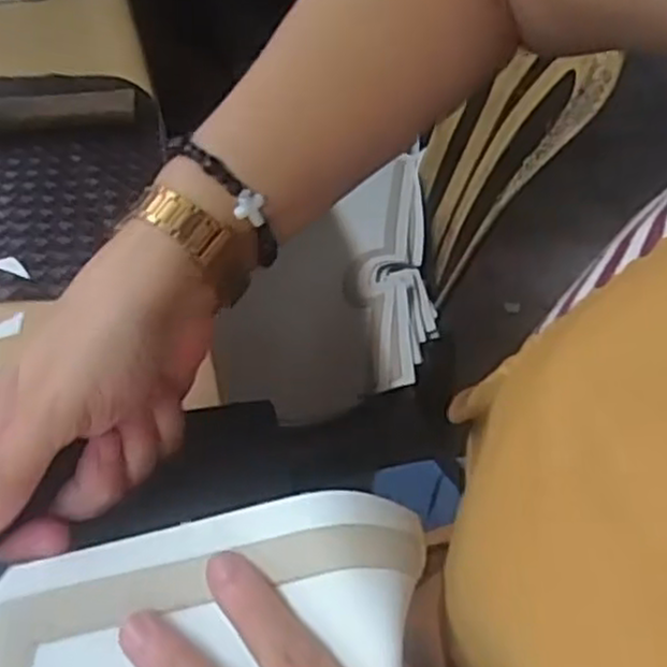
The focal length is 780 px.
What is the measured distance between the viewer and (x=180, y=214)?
27.9 cm

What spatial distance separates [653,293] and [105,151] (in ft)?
1.305

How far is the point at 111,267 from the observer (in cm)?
27.0

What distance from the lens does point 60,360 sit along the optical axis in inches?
10.20

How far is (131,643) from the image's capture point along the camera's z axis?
0.856 ft

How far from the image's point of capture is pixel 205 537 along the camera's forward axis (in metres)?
0.278

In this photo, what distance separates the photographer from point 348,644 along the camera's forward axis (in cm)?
25.7

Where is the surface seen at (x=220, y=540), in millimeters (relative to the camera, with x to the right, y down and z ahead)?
(-40, 69, 277)

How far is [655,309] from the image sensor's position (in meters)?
0.183

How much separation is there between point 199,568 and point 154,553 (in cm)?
1.6

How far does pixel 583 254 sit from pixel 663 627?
1410 millimetres

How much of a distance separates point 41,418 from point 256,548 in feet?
0.276

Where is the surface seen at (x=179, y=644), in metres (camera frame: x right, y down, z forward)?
(-0.050, 0.097, 0.260)

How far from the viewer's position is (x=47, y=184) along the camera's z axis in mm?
471

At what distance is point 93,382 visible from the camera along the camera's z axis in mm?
263

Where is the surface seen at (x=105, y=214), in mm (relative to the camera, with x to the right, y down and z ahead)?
(-140, -73, 459)
